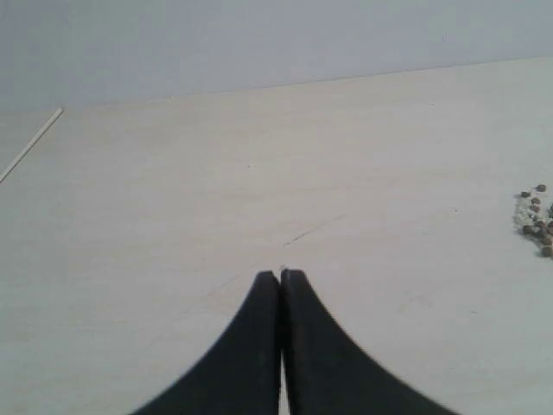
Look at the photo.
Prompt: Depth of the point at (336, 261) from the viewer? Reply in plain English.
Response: In this image, the depth of the point at (336, 261) is roughly 0.364m.

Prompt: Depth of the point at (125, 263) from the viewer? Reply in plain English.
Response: In this image, the depth of the point at (125, 263) is roughly 0.395m.

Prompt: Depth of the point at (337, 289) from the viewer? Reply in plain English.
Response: In this image, the depth of the point at (337, 289) is roughly 0.341m.

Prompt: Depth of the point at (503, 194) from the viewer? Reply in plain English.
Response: In this image, the depth of the point at (503, 194) is roughly 0.407m.

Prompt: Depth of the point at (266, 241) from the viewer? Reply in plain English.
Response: In this image, the depth of the point at (266, 241) is roughly 0.394m.

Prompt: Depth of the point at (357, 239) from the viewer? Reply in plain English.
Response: In this image, the depth of the point at (357, 239) is roughly 0.382m.

